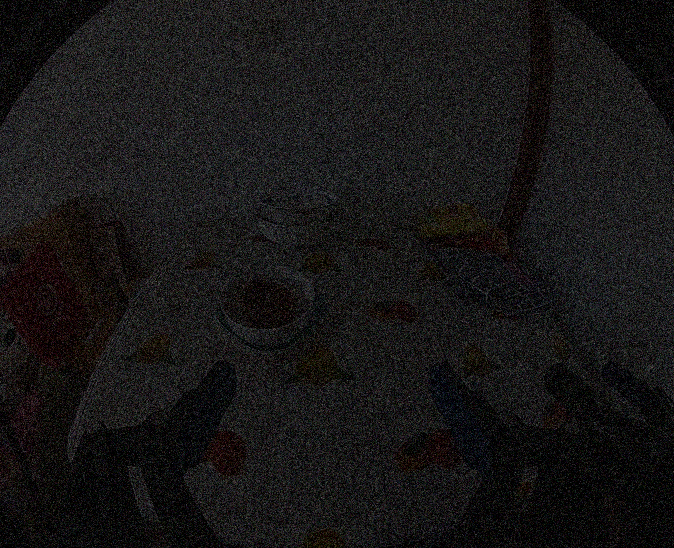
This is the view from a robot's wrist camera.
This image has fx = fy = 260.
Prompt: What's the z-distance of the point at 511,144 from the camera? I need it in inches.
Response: 22.6

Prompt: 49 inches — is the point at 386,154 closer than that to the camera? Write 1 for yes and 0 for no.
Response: 1

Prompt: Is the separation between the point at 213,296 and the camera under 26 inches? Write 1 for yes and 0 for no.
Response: 1

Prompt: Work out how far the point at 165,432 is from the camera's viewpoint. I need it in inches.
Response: 2.5

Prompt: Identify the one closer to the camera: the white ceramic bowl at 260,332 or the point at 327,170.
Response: white ceramic bowl at 260,332

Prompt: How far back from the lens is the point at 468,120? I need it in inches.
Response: 21.3

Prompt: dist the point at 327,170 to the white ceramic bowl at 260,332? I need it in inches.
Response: 19.9

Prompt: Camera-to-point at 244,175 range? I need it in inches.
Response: 24.0

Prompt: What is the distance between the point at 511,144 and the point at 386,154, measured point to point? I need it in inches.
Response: 17.3

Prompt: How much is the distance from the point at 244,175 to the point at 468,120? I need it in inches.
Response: 25.5

